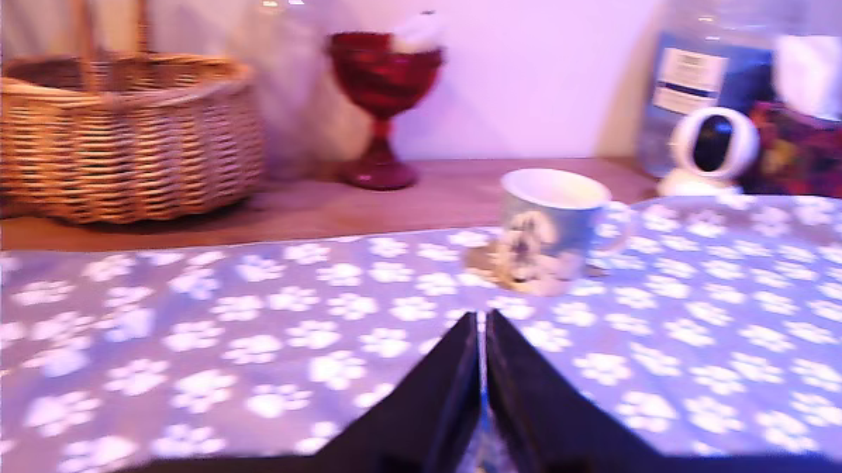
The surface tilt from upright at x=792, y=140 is 4 degrees.
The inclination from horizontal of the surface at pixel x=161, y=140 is 89 degrees.
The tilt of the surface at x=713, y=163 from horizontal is 85 degrees.
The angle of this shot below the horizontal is 26 degrees.
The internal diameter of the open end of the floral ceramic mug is 7.6 centimetres.
